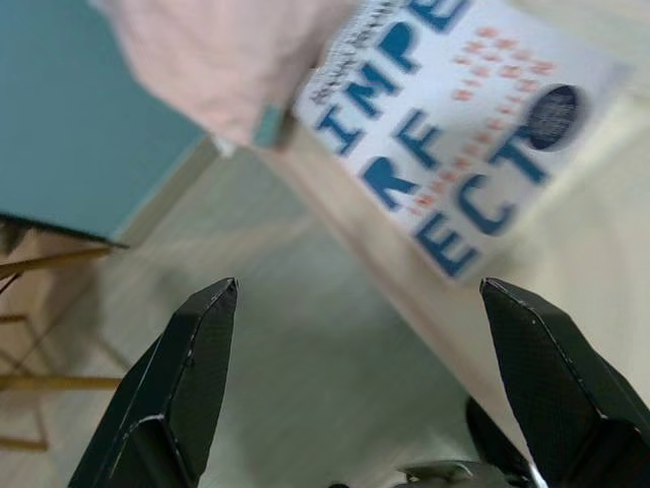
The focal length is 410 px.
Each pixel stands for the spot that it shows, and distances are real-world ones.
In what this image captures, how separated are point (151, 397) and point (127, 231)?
943 mm

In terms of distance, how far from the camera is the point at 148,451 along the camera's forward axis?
6.6 cm

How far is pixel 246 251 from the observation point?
901 millimetres

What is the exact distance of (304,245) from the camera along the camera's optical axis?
2.858 feet

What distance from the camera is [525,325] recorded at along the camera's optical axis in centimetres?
8.8

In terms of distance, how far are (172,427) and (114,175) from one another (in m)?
0.888

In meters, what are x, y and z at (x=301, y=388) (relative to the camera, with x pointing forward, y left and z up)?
(0.846, 0.051, -0.309)

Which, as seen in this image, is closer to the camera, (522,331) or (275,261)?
(522,331)

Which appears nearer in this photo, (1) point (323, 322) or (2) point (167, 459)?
(2) point (167, 459)

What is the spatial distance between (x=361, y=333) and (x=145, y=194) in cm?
54.4

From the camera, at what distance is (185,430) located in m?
0.071

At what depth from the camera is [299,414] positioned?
2.761 feet

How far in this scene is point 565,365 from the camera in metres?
0.073

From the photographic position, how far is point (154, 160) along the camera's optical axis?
0.853m

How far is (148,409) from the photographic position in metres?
0.065

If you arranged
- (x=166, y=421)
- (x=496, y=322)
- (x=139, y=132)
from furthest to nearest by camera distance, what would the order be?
(x=139, y=132)
(x=496, y=322)
(x=166, y=421)

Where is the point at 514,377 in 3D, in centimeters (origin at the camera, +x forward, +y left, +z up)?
(9.1, -4.2, -3.1)

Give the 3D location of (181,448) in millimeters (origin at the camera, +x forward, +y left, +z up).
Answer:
(69, 25, -36)

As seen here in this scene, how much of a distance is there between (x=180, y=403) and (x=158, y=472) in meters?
0.012

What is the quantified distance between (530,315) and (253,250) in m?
0.836

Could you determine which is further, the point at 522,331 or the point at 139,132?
the point at 139,132

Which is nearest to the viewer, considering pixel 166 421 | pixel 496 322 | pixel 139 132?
pixel 166 421
